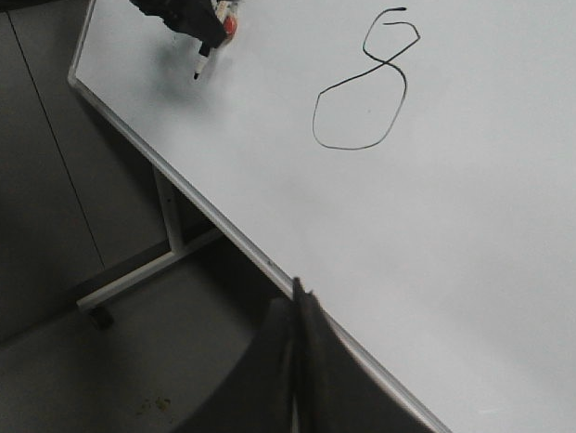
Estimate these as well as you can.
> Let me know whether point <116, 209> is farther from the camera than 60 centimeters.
yes
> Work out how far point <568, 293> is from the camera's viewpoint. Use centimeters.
approximately 33.6 centimeters
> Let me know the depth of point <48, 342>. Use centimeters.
approximately 121.9 centimeters
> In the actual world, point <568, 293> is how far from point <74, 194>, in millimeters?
approximately 1002 millimeters
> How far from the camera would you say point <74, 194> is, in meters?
approximately 1.052 meters
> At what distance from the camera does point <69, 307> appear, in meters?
approximately 1.255 meters
